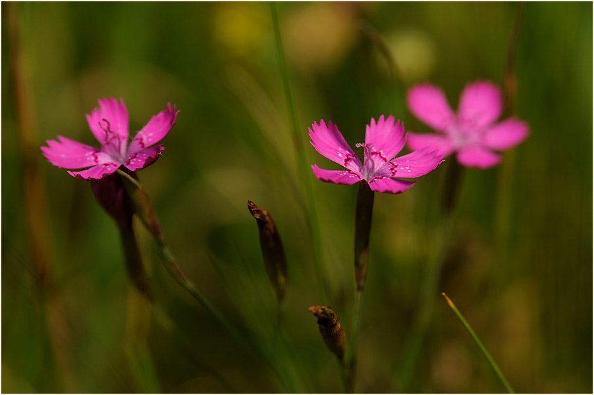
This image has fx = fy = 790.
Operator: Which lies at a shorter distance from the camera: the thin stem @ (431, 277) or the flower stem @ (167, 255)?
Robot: The flower stem.
